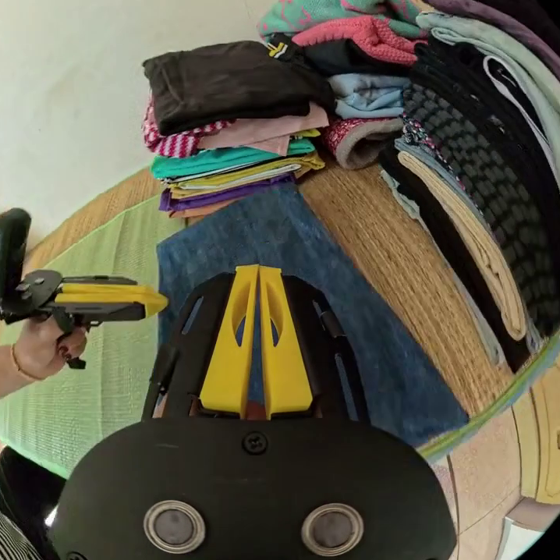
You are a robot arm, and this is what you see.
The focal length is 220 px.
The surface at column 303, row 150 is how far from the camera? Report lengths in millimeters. 415mm
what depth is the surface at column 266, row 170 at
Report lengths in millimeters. 448mm
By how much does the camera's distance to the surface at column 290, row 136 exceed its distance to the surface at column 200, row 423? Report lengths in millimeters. 350mm
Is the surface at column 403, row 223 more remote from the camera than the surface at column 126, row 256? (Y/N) N
